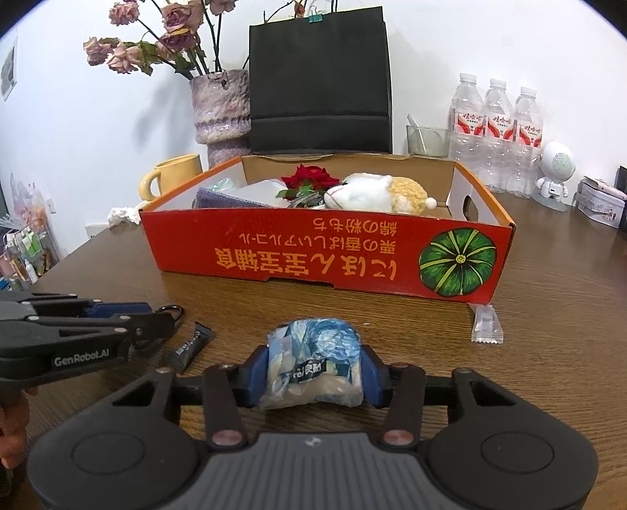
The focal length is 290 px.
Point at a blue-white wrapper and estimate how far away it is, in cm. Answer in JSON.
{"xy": [314, 355], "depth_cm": 12.6}
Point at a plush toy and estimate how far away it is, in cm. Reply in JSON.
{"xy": [362, 192], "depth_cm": 25.1}
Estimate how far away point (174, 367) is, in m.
0.179
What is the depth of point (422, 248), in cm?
19.7
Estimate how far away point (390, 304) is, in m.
0.222
